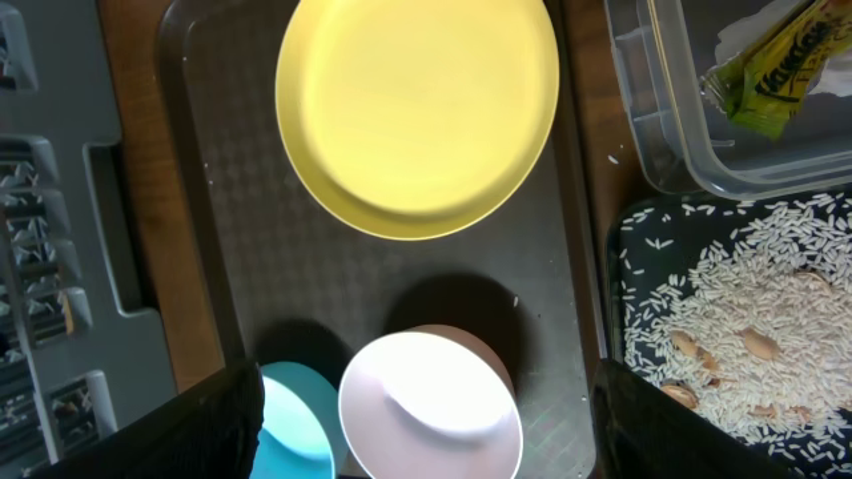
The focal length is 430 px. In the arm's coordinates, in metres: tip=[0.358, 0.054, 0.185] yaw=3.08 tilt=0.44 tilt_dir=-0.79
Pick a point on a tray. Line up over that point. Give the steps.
Tray: at (302, 274)
Going straight down, the gripper lands at: (523, 253)
Offset right in the picture ≈ -0.166 m
Offset up in the picture ≈ -0.028 m
Picture right, in the arm's axes = (cos(yaw), sin(yaw)) = (cos(3.08), sin(3.08)) = (-0.998, 0.062)
Picture up, in the arm's axes = (-sin(yaw), cos(yaw)) = (-0.062, -0.998)
Move = offset right × picture right + offset up × picture up = -0.166 × (-0.998, 0.062) + (-0.028) × (-0.062, -0.998) = (0.167, 0.018) m
New position = tip + move = (0.358, 0.054) + (0.167, 0.018) = (0.525, 0.072) m
Length of the move = √(0.167² + 0.018²) = 0.168 m
Already lined up (within 0.02 m)? 0.168 ≥ 0.02, so no
